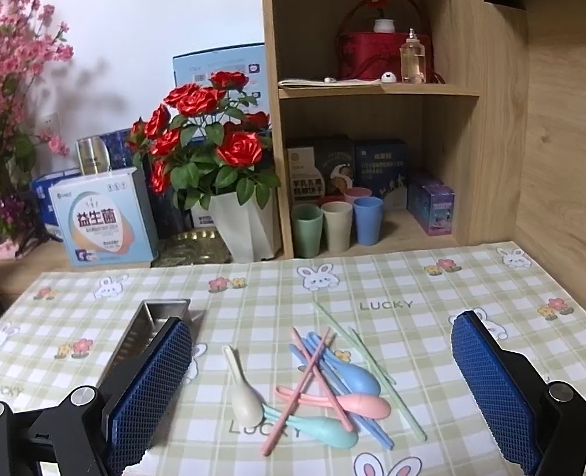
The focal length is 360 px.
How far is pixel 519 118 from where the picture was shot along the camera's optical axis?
62.0 centimetres

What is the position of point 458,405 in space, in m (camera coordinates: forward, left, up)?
(0.377, -0.204, -0.213)

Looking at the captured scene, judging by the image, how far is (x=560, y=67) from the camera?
0.468m

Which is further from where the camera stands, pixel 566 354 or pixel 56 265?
pixel 56 265

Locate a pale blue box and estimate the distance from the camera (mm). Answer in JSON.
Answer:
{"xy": [105, 220], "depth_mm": 818}

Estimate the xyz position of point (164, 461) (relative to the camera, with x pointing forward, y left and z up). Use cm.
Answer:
(34.2, 15.6, -26.4)

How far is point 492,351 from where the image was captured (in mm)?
84

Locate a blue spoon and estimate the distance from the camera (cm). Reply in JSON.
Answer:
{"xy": [353, 374], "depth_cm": 43.7}

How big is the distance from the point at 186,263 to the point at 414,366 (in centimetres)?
58.9

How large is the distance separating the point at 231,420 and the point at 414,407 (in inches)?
9.01

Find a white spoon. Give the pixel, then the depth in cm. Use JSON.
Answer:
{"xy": [243, 392], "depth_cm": 44.3}

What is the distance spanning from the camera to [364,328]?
541 millimetres

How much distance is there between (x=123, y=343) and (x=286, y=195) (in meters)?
0.412

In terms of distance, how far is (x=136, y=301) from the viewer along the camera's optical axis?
0.661m

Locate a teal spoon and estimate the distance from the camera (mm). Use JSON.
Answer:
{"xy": [324, 429], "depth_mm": 378}

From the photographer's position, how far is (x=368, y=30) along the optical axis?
0.801m

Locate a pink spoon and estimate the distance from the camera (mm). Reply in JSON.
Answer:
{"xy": [358, 404], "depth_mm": 389}

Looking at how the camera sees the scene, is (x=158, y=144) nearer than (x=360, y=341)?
No

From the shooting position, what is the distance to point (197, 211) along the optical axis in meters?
1.008

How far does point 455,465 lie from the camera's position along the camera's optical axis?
301mm

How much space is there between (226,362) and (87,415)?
1.497 feet

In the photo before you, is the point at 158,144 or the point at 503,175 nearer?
the point at 158,144
